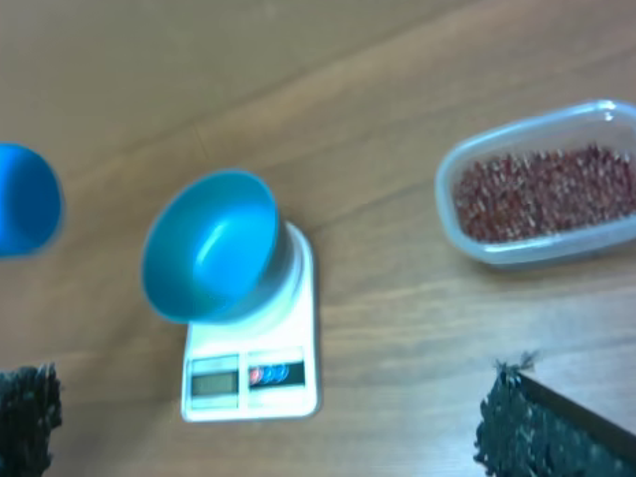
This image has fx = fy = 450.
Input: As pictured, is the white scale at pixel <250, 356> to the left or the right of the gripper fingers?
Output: left
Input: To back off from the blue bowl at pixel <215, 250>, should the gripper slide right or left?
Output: right
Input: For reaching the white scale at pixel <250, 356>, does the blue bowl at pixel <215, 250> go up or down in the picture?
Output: down
